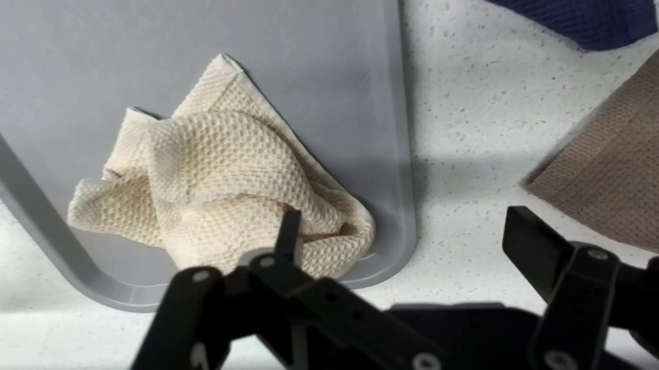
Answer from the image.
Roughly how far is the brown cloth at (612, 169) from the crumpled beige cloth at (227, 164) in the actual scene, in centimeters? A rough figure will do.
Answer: It's about 26 centimeters.
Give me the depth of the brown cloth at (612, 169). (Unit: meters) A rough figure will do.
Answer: 0.25 meters or so.
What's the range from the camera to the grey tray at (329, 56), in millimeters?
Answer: The camera is 237 millimeters from the grey tray at (329, 56).
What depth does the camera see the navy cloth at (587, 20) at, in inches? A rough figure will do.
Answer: The camera is 8 inches from the navy cloth at (587, 20).
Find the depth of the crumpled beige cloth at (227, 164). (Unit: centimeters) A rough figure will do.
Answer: That's 25 centimeters.
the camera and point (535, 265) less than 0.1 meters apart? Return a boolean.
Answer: false
